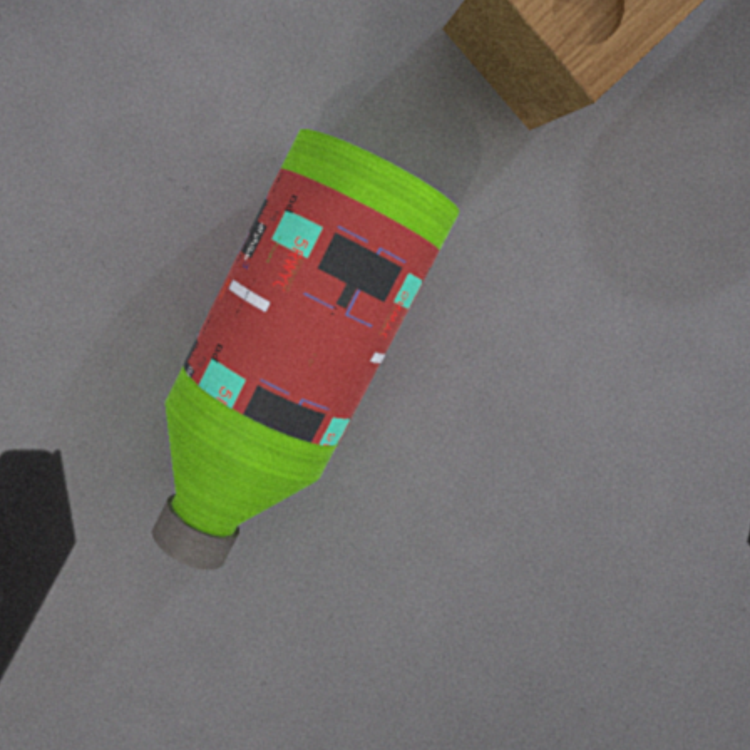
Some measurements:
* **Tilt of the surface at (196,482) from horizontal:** 39 degrees
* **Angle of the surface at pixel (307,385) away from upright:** 75 degrees
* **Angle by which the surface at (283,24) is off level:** 0 degrees
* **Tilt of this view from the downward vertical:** 14 degrees
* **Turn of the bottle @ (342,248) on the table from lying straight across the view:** 62 degrees
